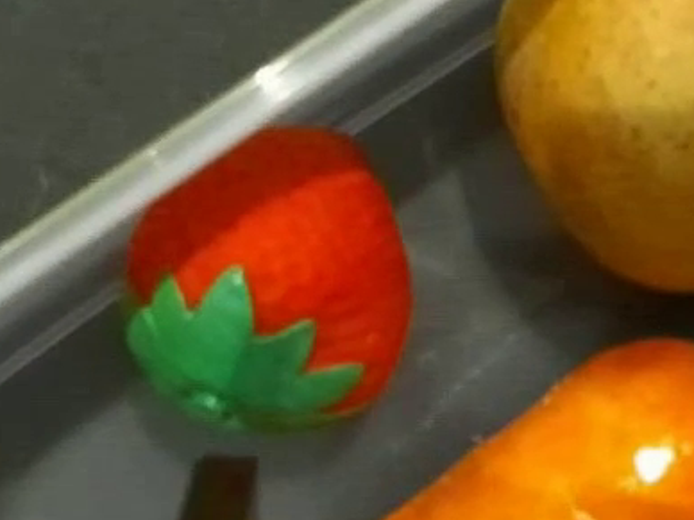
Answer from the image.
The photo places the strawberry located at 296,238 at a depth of 181mm.
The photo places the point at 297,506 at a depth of 228mm.
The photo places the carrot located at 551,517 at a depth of 194mm.
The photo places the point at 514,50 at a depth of 197mm.
